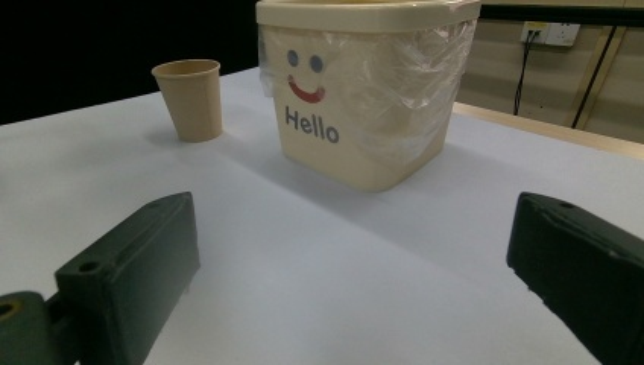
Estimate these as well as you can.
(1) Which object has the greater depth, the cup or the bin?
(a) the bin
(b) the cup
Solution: (b) the cup
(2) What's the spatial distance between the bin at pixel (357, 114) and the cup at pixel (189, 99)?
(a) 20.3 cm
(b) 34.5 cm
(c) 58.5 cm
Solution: (a) 20.3 cm
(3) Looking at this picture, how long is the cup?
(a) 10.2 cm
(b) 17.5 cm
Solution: (a) 10.2 cm
